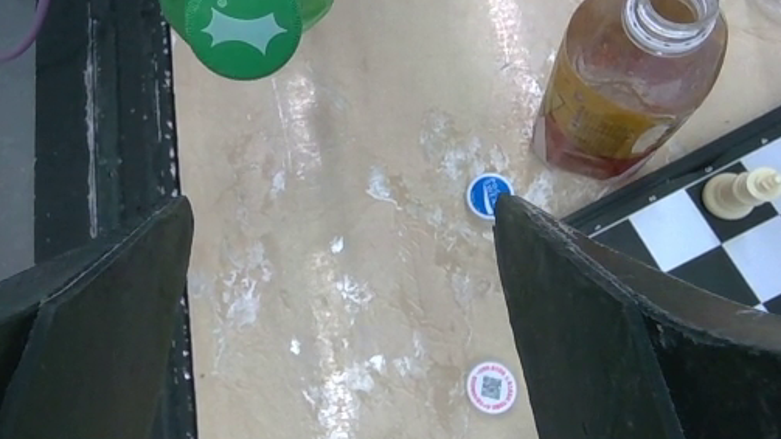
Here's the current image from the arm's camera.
Which direction, right or left, in the image should the green cap @ (242, 2) be carried to place it onto the amber-brown plastic bottle @ (638, 61)? right
To focus on the green cap @ (242, 2) instead of the amber-brown plastic bottle @ (638, 61), should a photographer set the lens nearer or farther? nearer
Would moving the green cap @ (242, 2) leftward in the camera view bring it horizontally closer to the amber-brown plastic bottle @ (638, 61)? no
